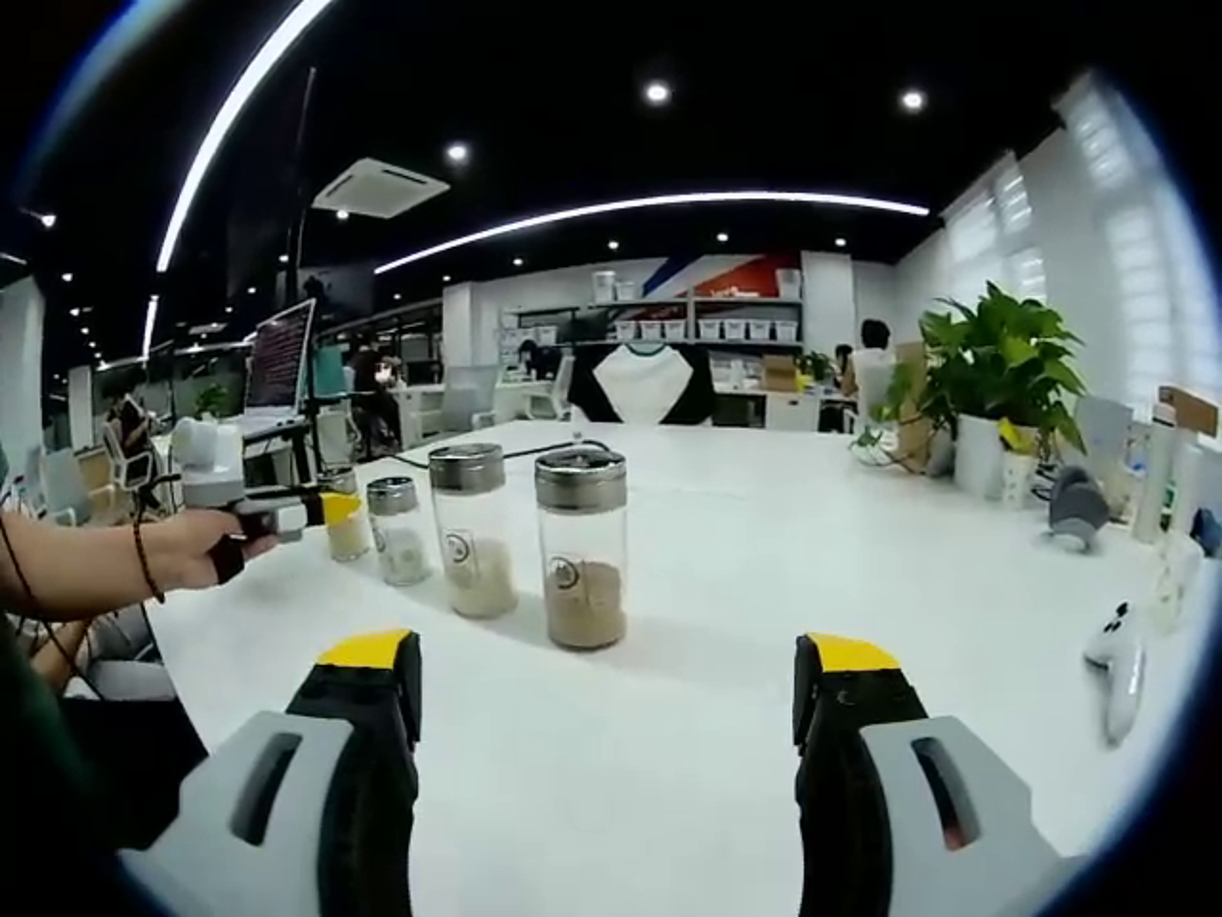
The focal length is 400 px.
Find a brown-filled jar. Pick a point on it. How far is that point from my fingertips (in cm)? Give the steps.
Where the fingertips would meet: at (640, 622), depth ~ 12.8 cm
Brown-filled jar: at (581, 547), depth ~ 22.2 cm
Ahead = object depth - fingertip depth = 22.2 - 12.8 = 9.4 cm
Right of the fingertips ~ -2.6 cm
Down from the fingertips ~ -0.5 cm
Straight-line distance = sqrt(ahead**2 + right**2 + down**2) = sqrt(9.4**2 + (-2.6)**2 + (-0.5)**2) = 9.8 cm
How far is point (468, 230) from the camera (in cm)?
413.5
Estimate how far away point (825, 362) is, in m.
2.729
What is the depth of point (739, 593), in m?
0.299
